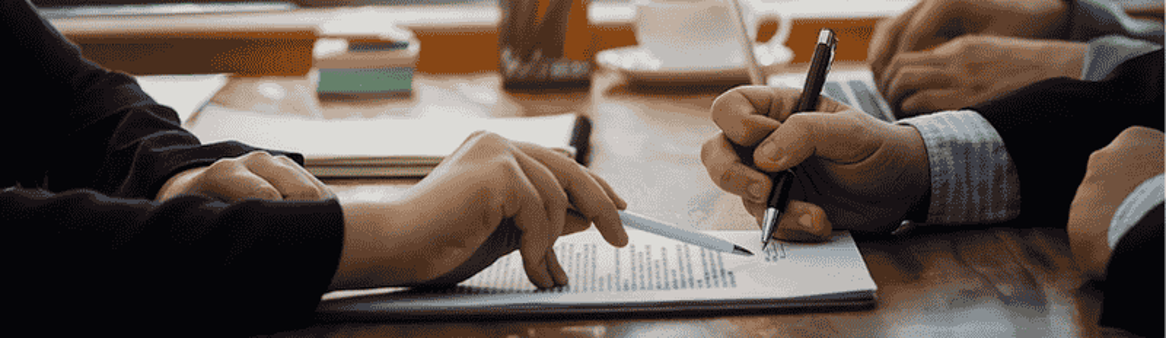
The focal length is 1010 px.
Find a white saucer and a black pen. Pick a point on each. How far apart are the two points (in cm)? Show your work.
White saucer: at (674, 73), depth ≈ 86.4 cm
Black pen: at (802, 107), depth ≈ 51.8 cm
Difference in the image plane ≈ 6.1 cm
Depth difference = 86.4 − 51.8 = 34.6 cm
Distance = √(difference in the image plane² + depth difference²) = √(6.1² + 34.6²) = 35.1 cm
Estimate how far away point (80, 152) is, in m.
0.58
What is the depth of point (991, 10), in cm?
75.3
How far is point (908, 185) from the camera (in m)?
0.51
